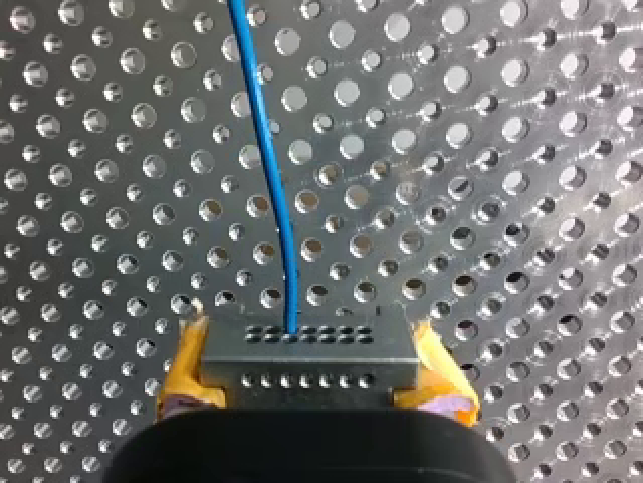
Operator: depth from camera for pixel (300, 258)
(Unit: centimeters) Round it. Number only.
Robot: 25
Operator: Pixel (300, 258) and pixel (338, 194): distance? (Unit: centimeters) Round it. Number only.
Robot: 3
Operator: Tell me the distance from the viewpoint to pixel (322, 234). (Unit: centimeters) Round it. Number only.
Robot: 25
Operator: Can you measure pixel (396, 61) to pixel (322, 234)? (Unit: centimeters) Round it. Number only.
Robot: 7
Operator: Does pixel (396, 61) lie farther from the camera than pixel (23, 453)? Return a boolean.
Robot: False
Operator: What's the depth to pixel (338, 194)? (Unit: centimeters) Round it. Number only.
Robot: 24
